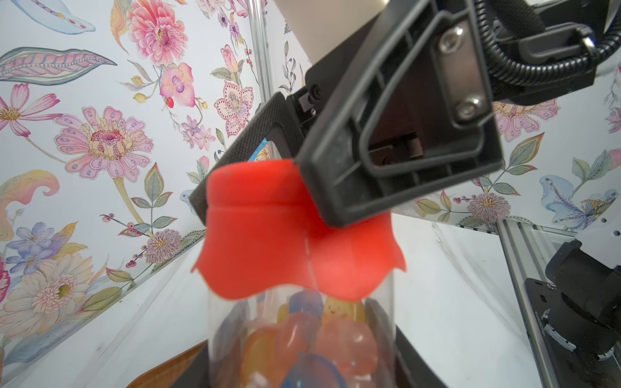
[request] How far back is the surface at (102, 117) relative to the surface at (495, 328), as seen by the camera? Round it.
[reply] 7 centimeters
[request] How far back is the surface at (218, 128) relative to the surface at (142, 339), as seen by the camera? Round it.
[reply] 28 centimeters
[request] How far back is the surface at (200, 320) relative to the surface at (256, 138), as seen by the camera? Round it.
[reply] 29 centimeters
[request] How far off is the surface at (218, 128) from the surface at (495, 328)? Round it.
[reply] 76 centimeters
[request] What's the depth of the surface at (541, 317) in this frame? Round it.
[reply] 36 centimeters
